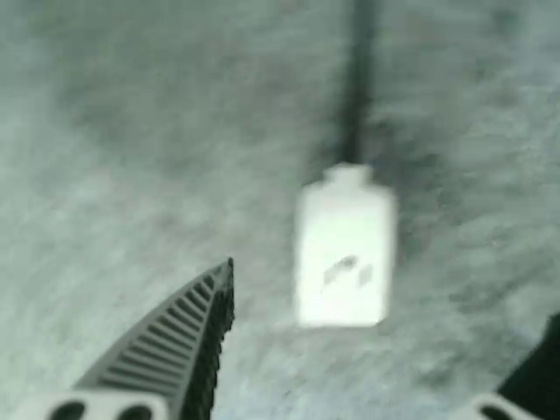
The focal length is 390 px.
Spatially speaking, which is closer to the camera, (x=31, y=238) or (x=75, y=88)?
(x=75, y=88)

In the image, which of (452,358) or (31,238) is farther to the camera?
(452,358)

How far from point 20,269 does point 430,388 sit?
179 mm

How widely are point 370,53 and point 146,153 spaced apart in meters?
0.08

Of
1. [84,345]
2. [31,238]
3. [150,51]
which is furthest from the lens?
[84,345]

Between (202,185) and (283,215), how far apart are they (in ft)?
0.10

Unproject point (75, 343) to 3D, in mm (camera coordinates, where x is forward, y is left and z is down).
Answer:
(167, 86, 56)

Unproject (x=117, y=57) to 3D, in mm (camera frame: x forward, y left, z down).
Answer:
(123, 50, -48)

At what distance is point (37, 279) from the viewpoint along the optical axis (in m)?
0.15

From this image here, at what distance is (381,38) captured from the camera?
121mm

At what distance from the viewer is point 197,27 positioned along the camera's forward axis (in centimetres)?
12.0

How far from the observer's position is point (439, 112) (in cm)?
13.0

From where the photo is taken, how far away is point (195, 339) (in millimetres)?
93

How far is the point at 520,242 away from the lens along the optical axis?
0.491ft

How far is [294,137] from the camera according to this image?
0.437 feet

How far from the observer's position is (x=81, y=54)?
0.12 metres

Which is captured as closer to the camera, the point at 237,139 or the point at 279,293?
the point at 237,139

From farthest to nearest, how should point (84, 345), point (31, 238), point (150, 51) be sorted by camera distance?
1. point (84, 345)
2. point (31, 238)
3. point (150, 51)

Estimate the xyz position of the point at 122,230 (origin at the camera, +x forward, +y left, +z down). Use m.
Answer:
(0.147, 0.058, 0.007)

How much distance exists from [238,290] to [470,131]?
0.10m

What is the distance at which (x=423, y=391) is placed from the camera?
7.03 inches

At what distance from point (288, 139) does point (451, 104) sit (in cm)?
5.4

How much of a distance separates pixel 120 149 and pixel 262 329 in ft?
0.30
